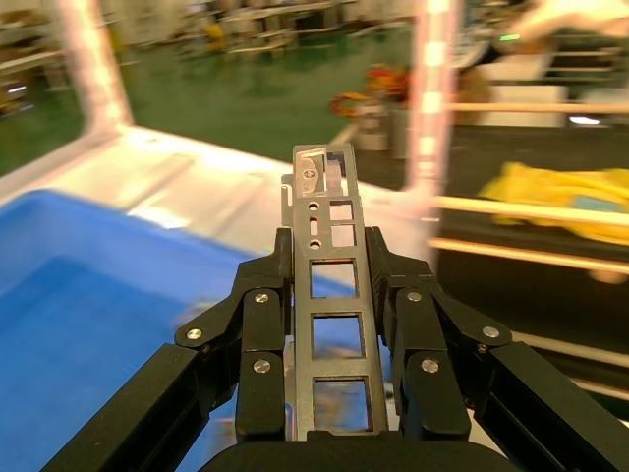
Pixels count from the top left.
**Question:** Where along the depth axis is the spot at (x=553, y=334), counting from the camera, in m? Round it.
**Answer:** 1.18 m

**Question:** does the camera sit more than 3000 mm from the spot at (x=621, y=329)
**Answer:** no

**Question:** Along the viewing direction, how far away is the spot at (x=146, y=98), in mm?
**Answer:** 4659 mm

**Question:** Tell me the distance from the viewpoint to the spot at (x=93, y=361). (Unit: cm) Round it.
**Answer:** 33 cm

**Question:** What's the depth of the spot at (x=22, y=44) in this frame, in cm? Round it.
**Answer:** 470 cm

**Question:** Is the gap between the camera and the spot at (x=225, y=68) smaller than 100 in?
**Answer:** no

